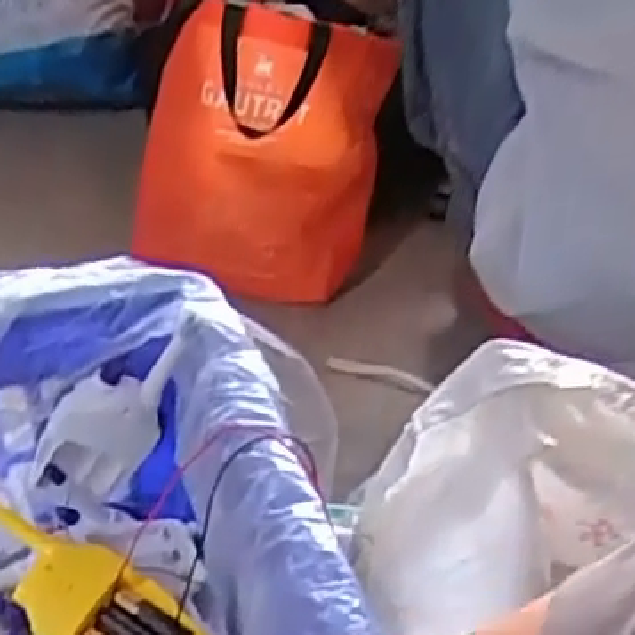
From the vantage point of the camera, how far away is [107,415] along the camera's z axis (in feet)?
2.10

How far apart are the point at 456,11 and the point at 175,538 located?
750mm

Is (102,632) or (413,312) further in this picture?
(413,312)

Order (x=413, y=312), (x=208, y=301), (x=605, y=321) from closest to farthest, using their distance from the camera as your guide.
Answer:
(x=208, y=301)
(x=605, y=321)
(x=413, y=312)

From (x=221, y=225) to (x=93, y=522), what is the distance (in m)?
0.69

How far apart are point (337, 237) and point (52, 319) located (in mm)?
753

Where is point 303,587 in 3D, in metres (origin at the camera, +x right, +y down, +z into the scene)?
(-0.006, 0.120, 0.479)

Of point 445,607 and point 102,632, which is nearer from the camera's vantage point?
point 445,607

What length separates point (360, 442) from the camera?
1.19 metres

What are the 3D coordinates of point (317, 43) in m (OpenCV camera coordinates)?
(-0.004, -0.309, 1.312)

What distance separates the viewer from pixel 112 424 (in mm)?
647

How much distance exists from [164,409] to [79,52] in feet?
3.75

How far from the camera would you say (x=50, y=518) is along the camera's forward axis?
27.92 inches

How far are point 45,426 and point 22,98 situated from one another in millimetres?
1237

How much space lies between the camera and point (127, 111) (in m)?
1.82

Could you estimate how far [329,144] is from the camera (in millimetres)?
1370

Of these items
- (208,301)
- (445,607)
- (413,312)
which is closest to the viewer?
(445,607)

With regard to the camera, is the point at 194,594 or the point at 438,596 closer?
the point at 438,596

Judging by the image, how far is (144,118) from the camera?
6.054ft

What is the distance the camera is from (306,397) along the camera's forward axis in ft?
2.49

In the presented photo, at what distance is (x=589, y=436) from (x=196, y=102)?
2.893 feet

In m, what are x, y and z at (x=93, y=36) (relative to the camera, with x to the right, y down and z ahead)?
(-0.341, -0.420, 1.693)

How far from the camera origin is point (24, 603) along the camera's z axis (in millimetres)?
581
